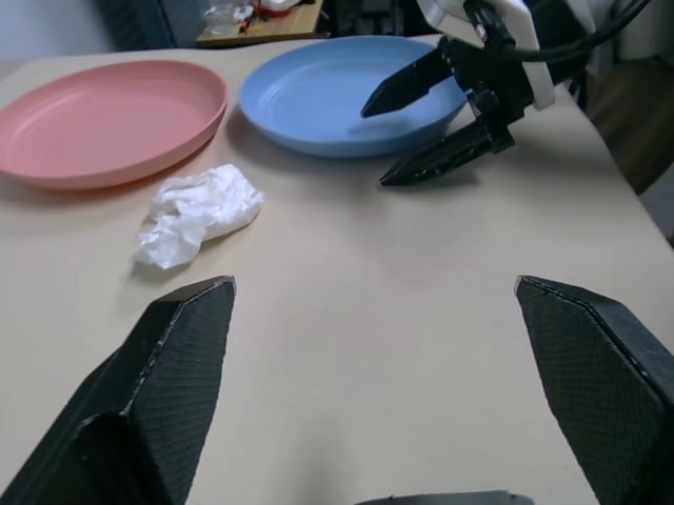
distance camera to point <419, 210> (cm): 27.4
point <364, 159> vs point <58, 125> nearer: point <364, 159>
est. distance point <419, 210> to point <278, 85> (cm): 22.3
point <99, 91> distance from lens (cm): 43.0
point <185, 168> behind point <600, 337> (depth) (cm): 26.6
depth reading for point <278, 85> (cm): 41.0
